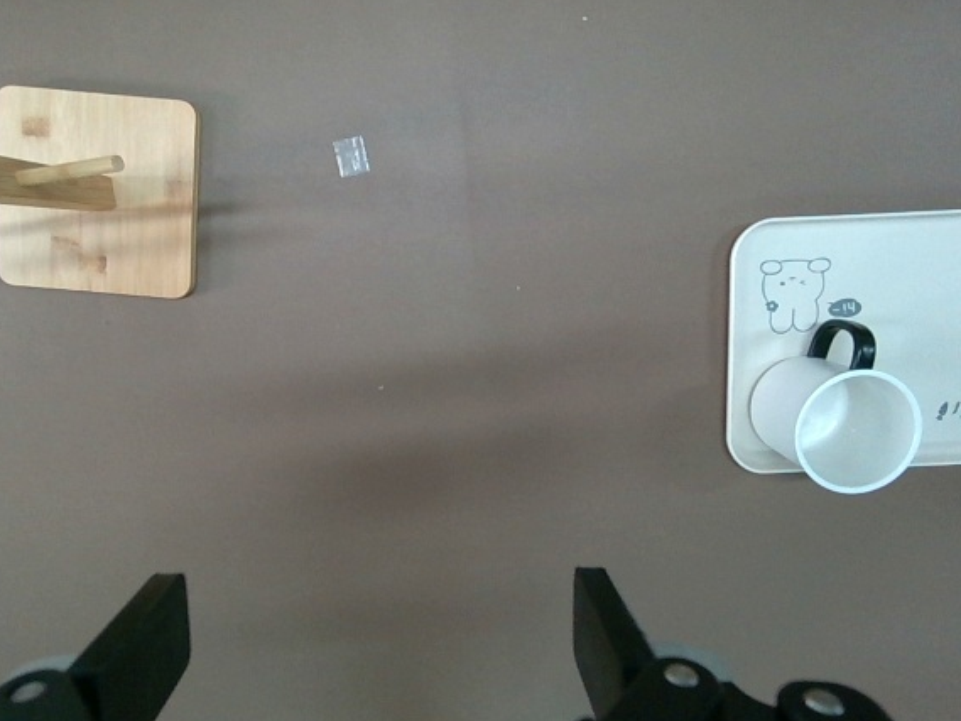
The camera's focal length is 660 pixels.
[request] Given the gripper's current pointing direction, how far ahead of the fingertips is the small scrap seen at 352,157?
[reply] 38.7 cm.
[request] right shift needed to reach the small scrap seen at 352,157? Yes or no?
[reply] No.
